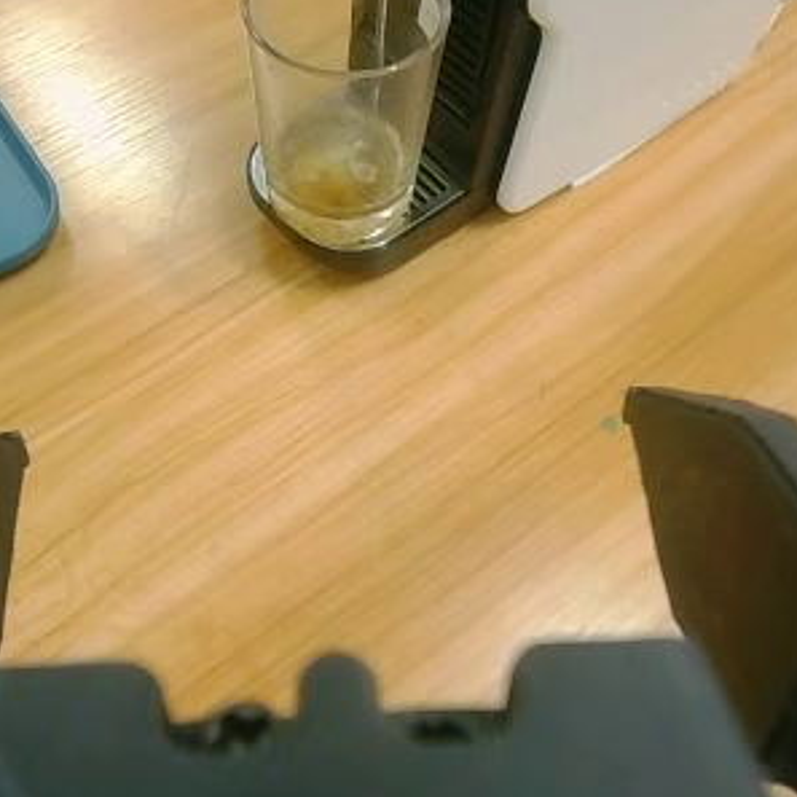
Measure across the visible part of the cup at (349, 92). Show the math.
Physical size: about 6.3 cm
Edges: (254, 73), (428, 109)
Size in pixels = sqrt((428 - 254)^2 + (109 - 73)^2) = 178 px
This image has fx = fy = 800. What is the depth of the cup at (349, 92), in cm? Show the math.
Distance = focal length * physical size / size in pixels = 800 * 6.3 / 178 = 28.3 cm
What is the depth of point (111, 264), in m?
0.362
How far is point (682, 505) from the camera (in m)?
0.106
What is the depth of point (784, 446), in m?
0.088
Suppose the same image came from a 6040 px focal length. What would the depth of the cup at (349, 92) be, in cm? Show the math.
Distance = focal length * physical size / size in pixels = 6040 * 6.3 / 178 = 213.8 cm
